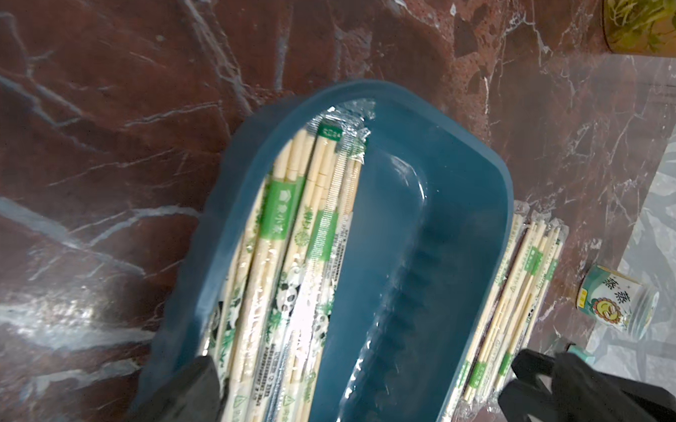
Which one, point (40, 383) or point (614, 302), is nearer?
point (40, 383)

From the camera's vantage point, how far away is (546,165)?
0.325 m

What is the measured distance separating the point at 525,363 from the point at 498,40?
0.208m

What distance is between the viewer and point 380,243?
0.227 meters

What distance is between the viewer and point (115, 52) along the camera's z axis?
5.06 inches

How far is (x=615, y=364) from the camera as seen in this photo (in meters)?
0.635

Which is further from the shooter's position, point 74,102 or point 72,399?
point 72,399

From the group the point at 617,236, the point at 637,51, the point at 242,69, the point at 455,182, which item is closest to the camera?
the point at 242,69

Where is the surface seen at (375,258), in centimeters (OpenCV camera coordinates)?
(2.7, 2.9, 23.0)

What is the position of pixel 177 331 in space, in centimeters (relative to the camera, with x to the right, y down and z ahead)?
(-4.8, 3.4, 11.6)

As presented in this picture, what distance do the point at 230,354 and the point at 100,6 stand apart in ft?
0.473

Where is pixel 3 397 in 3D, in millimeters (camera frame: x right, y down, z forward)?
(-122, 64, 150)

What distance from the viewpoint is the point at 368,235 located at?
0.219 meters

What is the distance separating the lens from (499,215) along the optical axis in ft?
0.664

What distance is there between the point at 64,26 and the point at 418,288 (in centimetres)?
22.2

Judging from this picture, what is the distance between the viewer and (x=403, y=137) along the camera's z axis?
18.7cm

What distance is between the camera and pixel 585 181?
15.42 inches

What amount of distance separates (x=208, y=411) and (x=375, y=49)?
6.52 inches

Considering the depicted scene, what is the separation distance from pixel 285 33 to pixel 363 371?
0.217m

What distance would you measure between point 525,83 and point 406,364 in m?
0.234

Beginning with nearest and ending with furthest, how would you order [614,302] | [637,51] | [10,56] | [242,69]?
[10,56] → [242,69] → [637,51] → [614,302]

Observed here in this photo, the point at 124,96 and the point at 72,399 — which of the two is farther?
the point at 72,399

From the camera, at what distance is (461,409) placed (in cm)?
37.9
